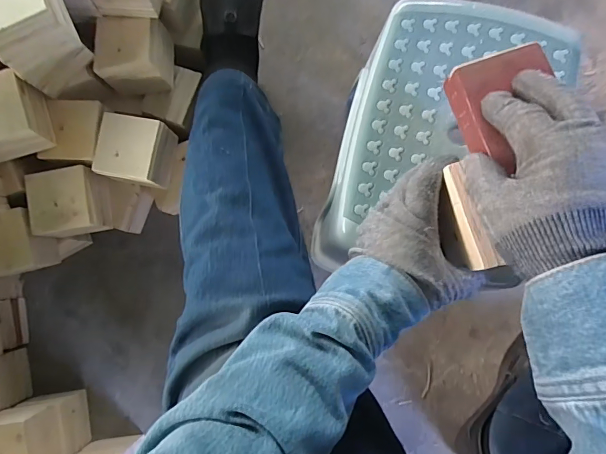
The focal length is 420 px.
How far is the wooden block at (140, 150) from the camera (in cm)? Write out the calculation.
Endpoints: (97, 140), (174, 157)
Physical span ~ 12.7 cm
Apparent span = sqrt((174 - 97)**2 + (157 - 140)**2) = 79 px
Depth = focal length * physical span / apparent span = 420 * 12.7 / 79 = 67.5 cm
